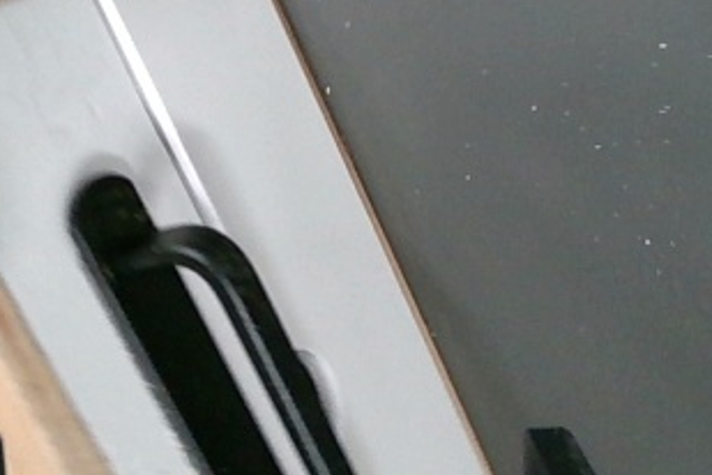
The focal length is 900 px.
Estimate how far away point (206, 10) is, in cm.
31.2
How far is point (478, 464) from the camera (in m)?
0.413
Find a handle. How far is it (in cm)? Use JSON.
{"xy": [137, 259], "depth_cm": 23.8}
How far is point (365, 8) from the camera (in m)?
0.364
